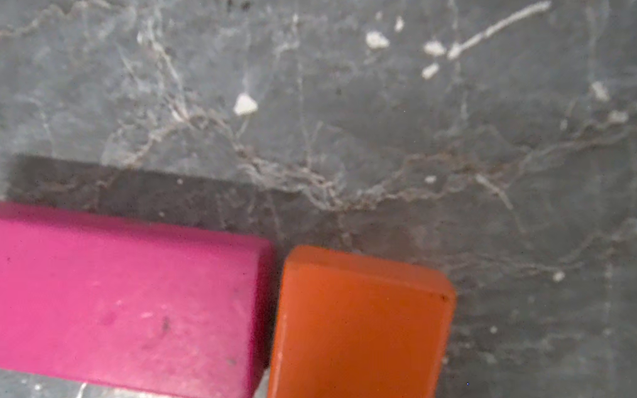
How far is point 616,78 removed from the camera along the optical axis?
79 mm

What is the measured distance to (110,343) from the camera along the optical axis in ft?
0.26

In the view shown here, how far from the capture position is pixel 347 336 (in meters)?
0.07

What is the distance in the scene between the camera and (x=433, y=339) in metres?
0.07

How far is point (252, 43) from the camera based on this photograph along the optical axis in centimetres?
8.5

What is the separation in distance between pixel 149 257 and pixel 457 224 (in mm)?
58

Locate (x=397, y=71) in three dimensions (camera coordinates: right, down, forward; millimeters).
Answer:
(15, -22, 83)

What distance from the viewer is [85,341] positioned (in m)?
0.08

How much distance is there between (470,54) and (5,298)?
0.317 ft

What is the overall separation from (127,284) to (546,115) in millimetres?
82

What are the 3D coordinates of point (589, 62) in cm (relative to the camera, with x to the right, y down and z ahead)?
(4.9, -2.2, 8.0)

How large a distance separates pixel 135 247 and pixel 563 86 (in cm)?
8.2

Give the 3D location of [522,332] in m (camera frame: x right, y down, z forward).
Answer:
(0.042, 0.026, 0.084)

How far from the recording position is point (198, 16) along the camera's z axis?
86mm

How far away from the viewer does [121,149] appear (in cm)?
9.0

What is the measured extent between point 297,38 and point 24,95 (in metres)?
0.06

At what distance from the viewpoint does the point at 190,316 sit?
75mm

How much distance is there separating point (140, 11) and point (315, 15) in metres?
0.03
